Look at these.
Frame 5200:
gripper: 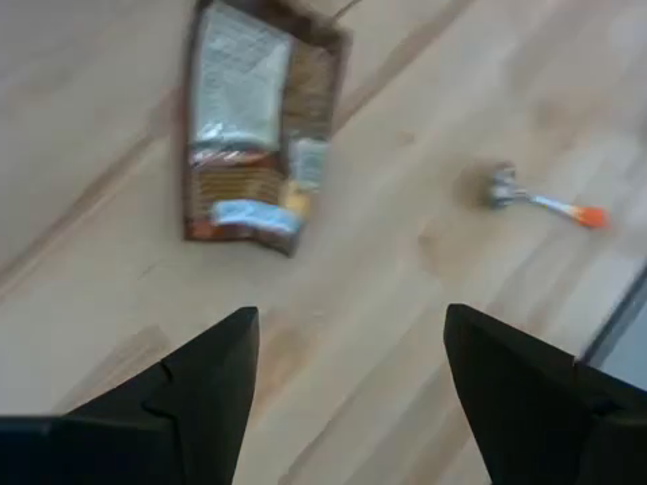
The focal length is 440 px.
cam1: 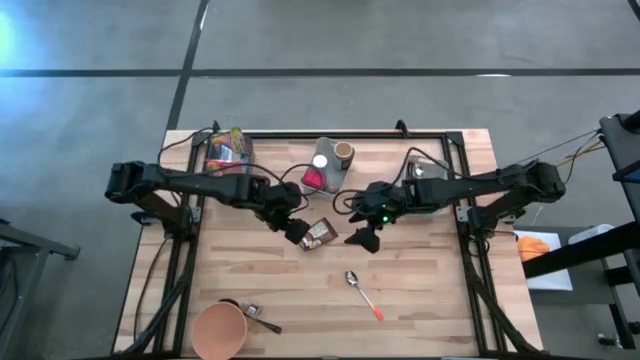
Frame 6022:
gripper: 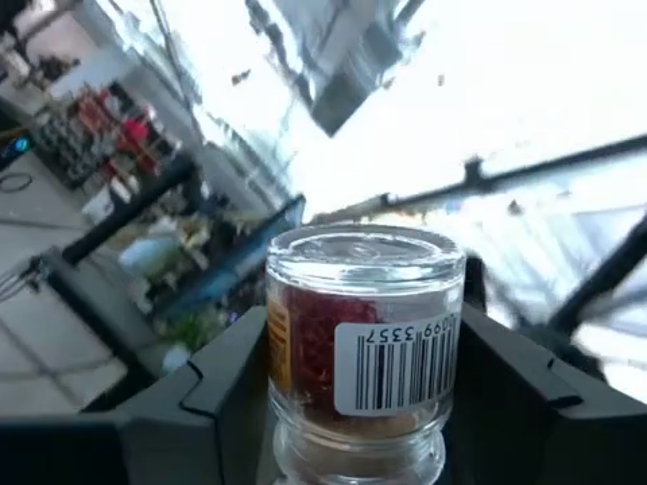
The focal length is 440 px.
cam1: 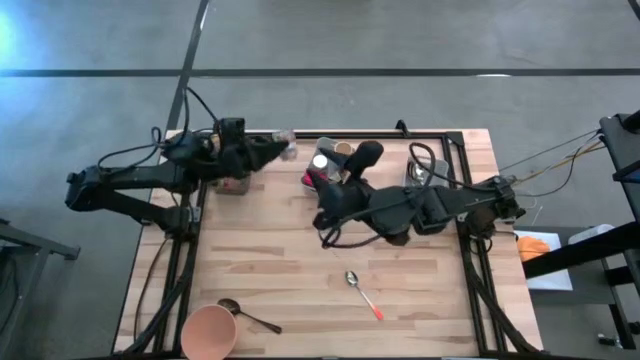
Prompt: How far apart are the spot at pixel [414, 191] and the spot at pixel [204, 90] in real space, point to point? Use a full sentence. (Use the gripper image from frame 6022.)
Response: The Euclidean distance from the spot at pixel [414, 191] to the spot at pixel [204, 90] measures 106.4 inches.

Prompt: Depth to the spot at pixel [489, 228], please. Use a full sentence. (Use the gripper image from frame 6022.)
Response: The distance between the lens and the spot at pixel [489, 228] is 119.6 inches.

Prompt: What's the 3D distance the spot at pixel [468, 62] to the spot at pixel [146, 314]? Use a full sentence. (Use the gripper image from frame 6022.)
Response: The distance separating the spot at pixel [468, 62] and the spot at pixel [146, 314] is roughly 75.2 inches.

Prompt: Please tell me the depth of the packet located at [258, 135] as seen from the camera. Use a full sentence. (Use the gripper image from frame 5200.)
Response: Relative to the camera, the packet located at [258, 135] sits at a depth of 7.6 inches.

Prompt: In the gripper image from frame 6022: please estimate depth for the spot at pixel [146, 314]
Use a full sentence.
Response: In camera coordinates, the spot at pixel [146, 314] has a depth of 46.7 inches.

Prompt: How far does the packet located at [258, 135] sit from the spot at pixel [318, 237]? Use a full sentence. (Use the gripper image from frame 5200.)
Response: The spot at pixel [318, 237] and the packet located at [258, 135] sit about 2.8 inches from each other.

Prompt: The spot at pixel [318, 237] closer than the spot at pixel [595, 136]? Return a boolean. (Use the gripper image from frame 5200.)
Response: True

